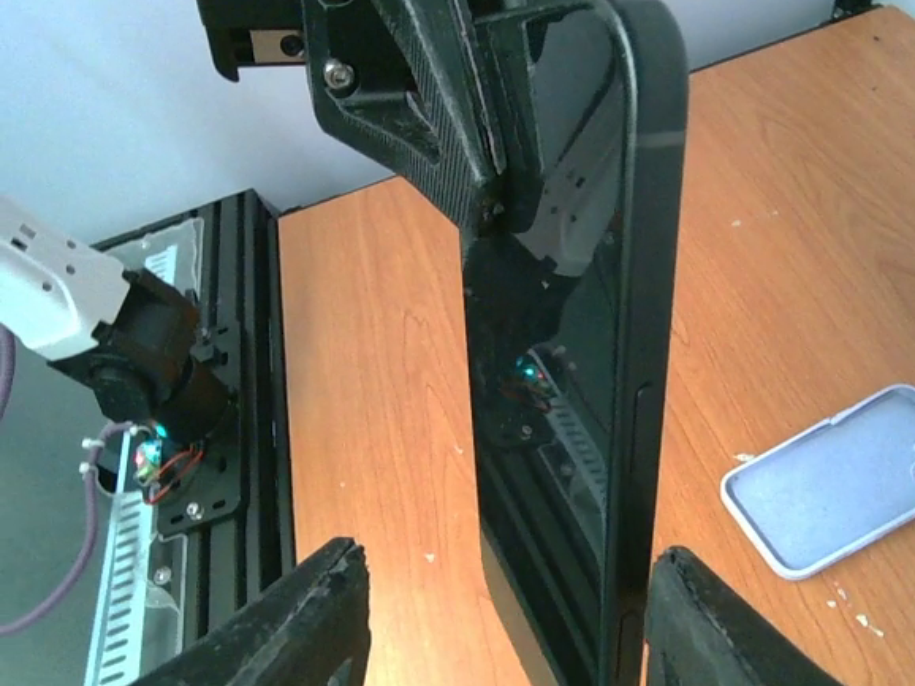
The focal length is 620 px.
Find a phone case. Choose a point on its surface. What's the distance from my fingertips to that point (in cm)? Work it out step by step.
Where the fingertips would meet: pixel (515, 567), depth: about 9.6 cm
Phone case: pixel (884, 461), depth: about 39.2 cm
Ahead = object depth - fingertip depth = 39.2 - 9.6 = 29.6 cm
Right of the fingertips: about 24.0 cm
Down from the fingertips: about 3.5 cm
Total distance = sqrt(ahead^2 + right^2 + down^2) = sqrt(29.6^2 + 24.0^2 + 3.5^2) = 38.3 cm
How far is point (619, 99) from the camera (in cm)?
6.7
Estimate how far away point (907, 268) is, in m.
0.472
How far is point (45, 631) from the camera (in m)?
0.455
